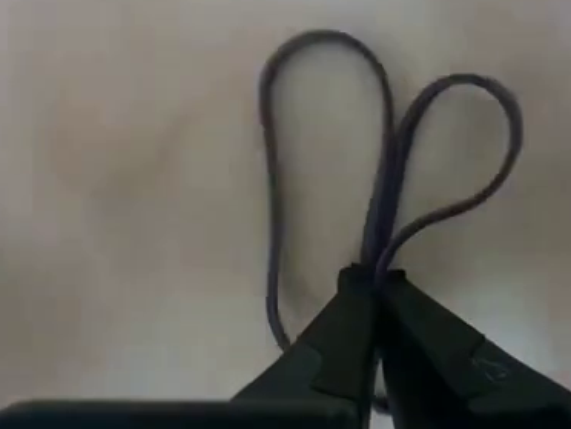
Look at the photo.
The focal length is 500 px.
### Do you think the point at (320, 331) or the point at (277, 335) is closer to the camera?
point at (320, 331)

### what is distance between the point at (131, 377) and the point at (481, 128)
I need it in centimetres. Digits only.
9.3

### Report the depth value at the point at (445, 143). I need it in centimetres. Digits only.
9.6

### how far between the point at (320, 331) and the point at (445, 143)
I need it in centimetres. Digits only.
4.6

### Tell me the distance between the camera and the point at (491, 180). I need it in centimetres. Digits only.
9.7

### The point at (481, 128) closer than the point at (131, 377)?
yes

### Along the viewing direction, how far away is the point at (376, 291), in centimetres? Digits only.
9.7

